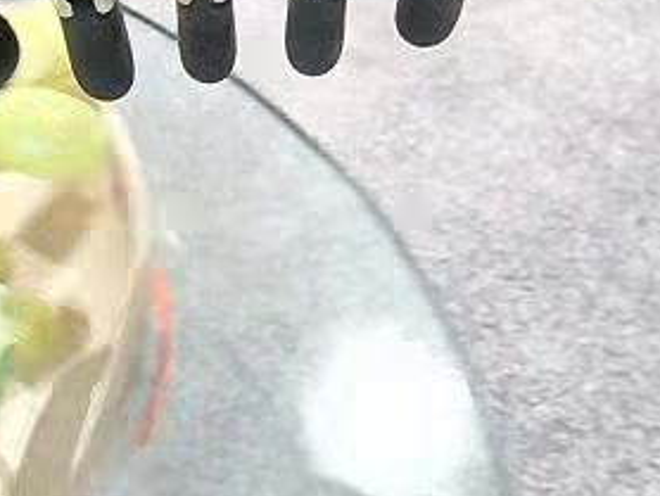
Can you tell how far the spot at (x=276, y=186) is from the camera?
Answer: 66.0 cm
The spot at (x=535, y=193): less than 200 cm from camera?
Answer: yep
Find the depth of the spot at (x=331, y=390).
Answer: 60.6 cm
